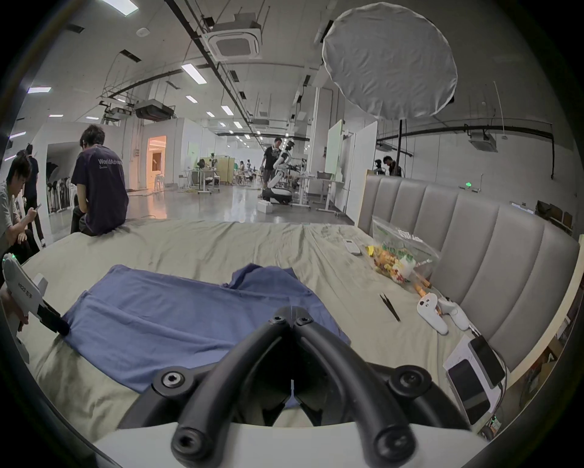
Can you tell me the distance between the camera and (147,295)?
0.319 metres

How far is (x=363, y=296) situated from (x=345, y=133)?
426.8 cm

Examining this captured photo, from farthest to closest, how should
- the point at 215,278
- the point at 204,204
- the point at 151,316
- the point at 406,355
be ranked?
the point at 204,204 → the point at 215,278 → the point at 151,316 → the point at 406,355

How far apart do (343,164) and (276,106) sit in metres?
4.924

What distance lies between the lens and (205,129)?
5.898 meters

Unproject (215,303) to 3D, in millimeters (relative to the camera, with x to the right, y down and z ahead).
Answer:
(-180, 162, 357)

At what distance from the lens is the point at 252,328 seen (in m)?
0.312

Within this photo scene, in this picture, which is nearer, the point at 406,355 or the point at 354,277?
the point at 406,355

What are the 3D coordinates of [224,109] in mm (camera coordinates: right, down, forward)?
(-2800, -5158, 5578)

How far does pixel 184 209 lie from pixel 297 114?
5810 millimetres

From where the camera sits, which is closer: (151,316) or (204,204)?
(151,316)

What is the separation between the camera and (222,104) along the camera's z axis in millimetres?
5407

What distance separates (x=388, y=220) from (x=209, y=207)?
3.554m

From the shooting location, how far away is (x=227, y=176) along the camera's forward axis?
6.362 m

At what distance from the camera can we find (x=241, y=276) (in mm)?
426

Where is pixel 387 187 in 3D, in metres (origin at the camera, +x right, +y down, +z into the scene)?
(0.474, -0.231, 0.760)

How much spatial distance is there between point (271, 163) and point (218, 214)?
6.098ft

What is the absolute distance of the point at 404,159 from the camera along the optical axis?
653.3 cm

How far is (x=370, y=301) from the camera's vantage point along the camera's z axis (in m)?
0.414

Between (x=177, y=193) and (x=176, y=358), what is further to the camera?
(x=177, y=193)

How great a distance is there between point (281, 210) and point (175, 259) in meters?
3.092

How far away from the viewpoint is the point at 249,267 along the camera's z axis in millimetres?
454

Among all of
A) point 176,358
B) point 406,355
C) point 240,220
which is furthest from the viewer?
point 240,220
